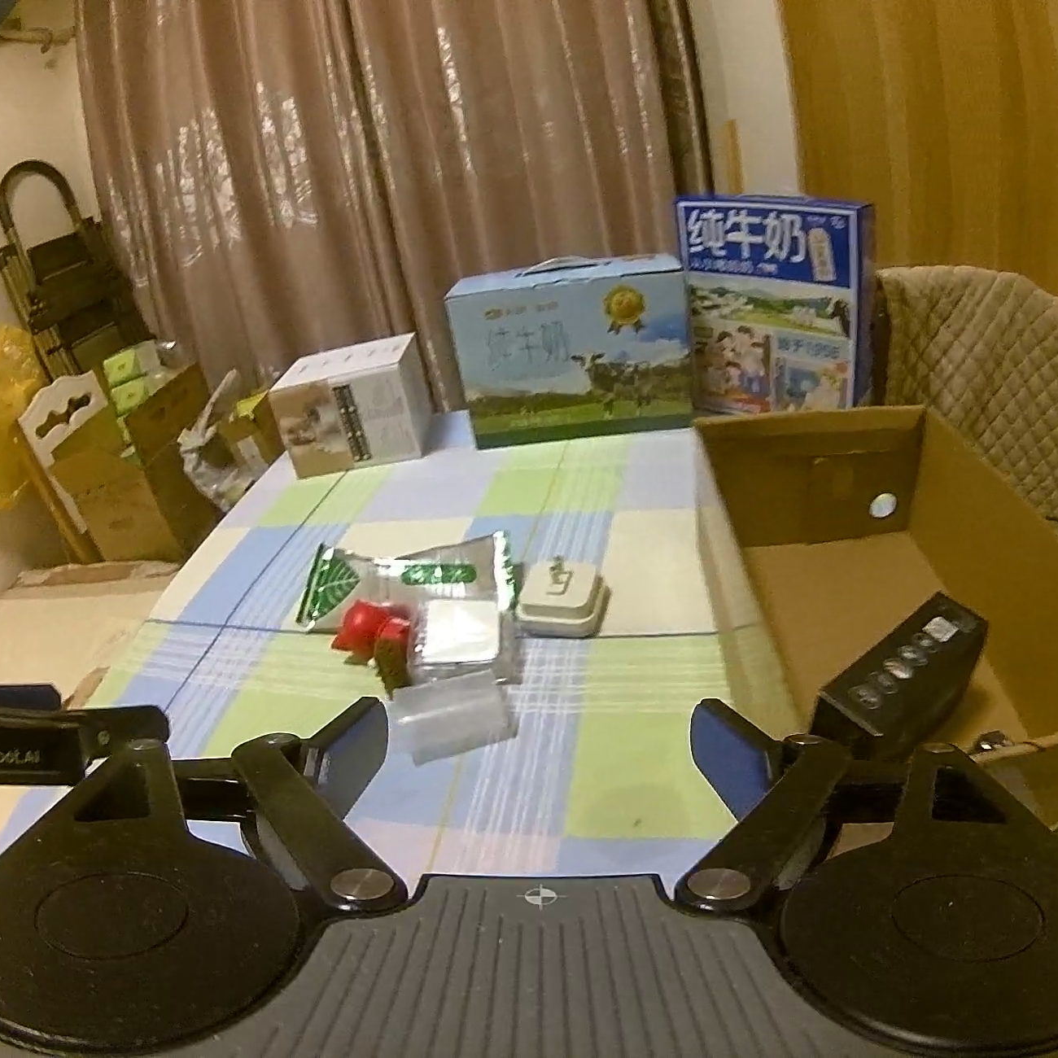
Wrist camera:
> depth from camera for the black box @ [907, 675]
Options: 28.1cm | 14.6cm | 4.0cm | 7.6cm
28.1cm
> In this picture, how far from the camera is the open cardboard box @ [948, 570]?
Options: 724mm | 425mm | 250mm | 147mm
425mm
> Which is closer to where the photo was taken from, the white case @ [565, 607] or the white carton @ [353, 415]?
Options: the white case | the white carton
the white case
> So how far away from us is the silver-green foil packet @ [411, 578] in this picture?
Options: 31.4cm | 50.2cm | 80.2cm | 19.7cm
50.2cm
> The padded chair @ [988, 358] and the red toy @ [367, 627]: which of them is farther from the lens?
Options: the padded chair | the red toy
the padded chair
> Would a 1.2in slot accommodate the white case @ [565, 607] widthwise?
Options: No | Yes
No
